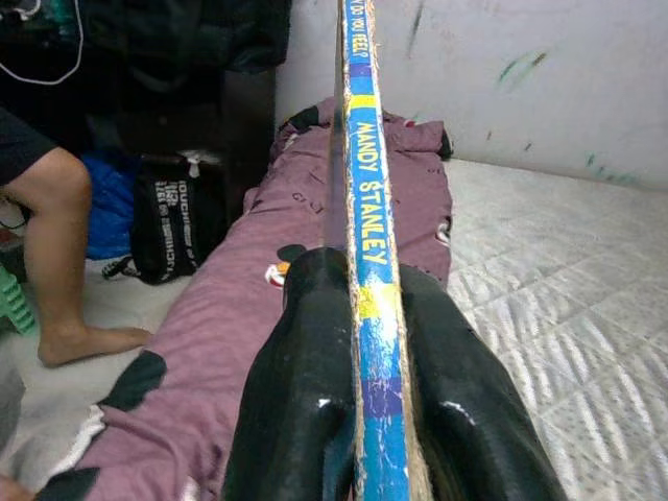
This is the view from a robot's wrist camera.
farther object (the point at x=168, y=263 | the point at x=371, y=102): point at x=168, y=263
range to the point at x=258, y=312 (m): 0.63
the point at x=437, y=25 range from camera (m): 1.17
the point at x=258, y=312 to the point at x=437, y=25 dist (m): 0.98
